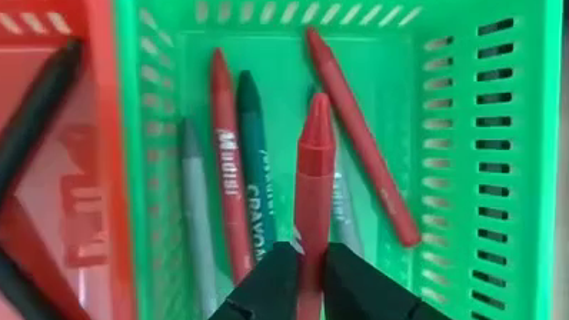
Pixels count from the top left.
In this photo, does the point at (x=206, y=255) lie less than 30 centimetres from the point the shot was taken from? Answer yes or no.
Yes
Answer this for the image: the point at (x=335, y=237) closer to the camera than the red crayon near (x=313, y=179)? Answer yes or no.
No
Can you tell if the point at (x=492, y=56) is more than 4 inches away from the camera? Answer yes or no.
Yes
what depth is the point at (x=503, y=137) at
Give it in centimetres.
14.0 centimetres
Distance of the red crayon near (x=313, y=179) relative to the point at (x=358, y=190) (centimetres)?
8.2 centimetres
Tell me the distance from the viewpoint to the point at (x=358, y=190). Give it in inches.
6.9 inches
